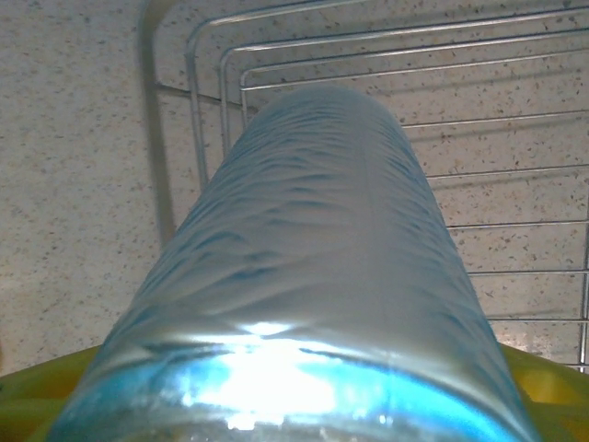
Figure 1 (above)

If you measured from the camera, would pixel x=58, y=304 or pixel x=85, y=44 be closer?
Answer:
Pixel x=85, y=44.
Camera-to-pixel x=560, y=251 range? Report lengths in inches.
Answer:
About 9.1 inches.
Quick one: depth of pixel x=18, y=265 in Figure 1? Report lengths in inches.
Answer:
About 10.9 inches.
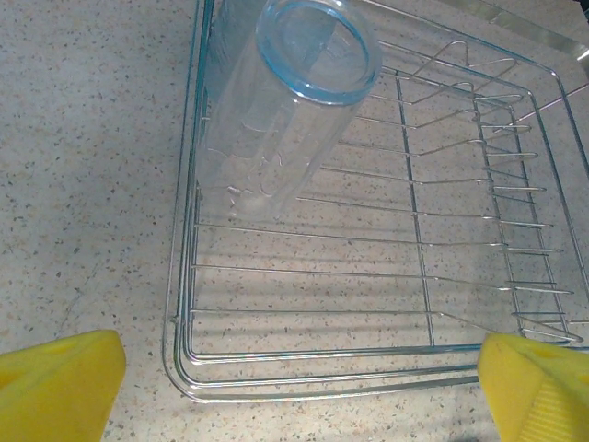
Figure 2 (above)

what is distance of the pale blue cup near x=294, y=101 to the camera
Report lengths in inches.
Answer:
About 6.1 inches.
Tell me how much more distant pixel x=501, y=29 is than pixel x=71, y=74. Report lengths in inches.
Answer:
About 10.0 inches.
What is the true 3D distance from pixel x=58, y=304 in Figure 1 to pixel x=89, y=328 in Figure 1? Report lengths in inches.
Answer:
About 1.2 inches.
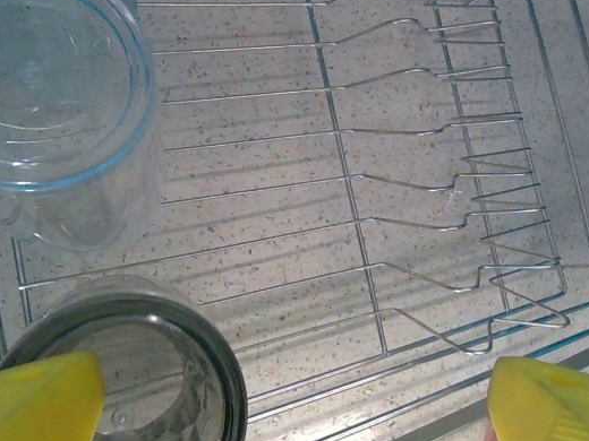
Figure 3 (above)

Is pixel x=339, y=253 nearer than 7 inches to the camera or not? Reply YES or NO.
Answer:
NO.
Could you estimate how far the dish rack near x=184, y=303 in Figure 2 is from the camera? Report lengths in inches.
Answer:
About 10.2 inches.
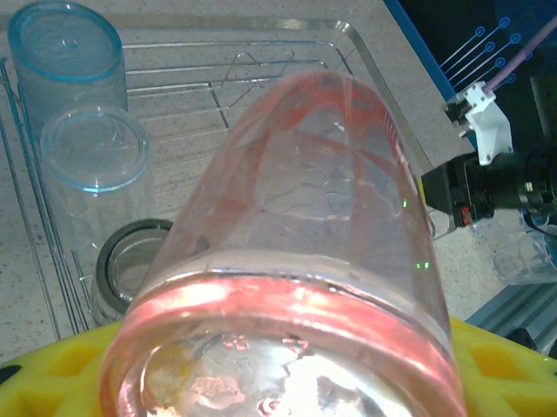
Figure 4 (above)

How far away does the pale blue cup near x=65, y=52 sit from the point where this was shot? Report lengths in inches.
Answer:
About 8.7 inches.
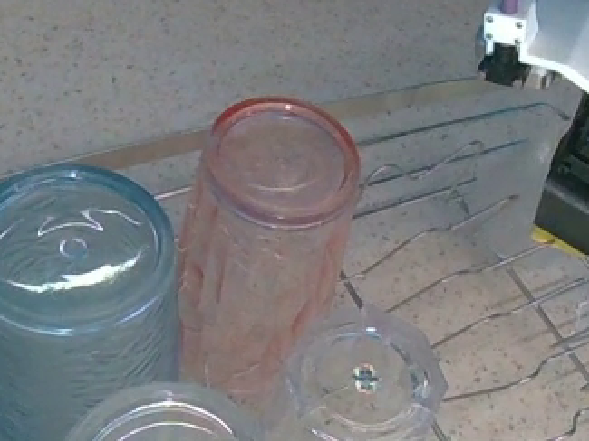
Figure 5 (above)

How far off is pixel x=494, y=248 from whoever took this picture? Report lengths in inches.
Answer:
About 19.1 inches.
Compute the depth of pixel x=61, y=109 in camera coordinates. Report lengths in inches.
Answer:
About 19.4 inches.
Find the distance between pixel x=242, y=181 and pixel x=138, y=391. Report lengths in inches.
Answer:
About 3.6 inches.
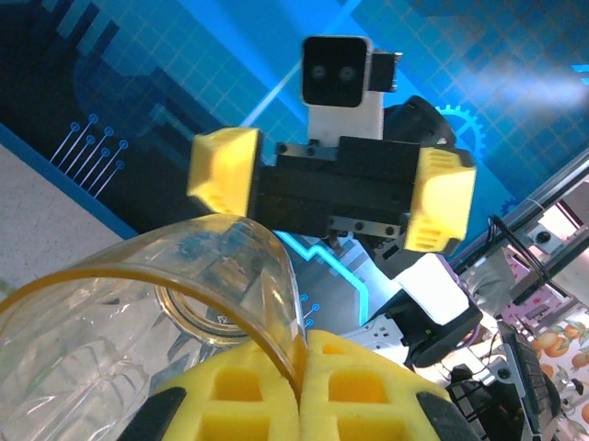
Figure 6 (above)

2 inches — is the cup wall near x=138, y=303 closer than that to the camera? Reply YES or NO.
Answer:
NO.
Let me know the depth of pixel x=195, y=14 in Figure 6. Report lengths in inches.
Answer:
About 24.9 inches.
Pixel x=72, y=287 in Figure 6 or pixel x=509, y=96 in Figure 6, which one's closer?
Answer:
Pixel x=72, y=287 in Figure 6.
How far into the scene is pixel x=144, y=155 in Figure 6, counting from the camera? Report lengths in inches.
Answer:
About 28.3 inches.
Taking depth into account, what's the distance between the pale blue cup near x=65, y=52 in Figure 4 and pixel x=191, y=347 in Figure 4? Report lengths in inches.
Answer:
About 9.4 inches.
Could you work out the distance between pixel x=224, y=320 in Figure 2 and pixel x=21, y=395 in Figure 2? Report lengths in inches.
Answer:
About 8.2 inches.
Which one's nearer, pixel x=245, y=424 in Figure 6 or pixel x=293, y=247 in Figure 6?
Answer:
Pixel x=245, y=424 in Figure 6.
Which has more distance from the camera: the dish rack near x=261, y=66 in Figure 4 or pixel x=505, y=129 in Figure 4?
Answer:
The dish rack near x=261, y=66 in Figure 4.
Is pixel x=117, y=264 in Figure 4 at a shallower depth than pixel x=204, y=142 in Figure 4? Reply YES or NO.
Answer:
YES.
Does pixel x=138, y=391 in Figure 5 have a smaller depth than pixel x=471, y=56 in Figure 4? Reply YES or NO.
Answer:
YES.
